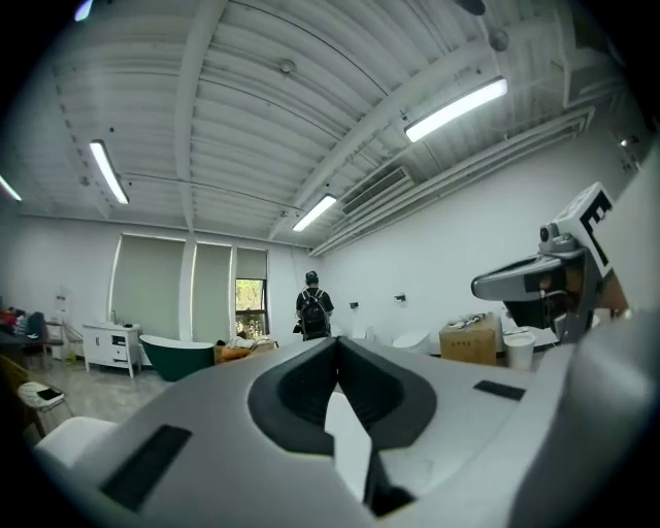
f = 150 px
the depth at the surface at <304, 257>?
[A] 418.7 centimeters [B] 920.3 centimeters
A
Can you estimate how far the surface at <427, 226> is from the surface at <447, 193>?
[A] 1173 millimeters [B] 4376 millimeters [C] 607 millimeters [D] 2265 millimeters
C
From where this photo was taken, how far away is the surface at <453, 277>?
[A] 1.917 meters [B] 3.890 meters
A
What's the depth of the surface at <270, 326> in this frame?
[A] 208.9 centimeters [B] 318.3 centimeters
B
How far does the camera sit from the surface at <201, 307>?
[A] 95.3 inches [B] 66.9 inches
A
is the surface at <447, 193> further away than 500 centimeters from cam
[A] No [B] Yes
A
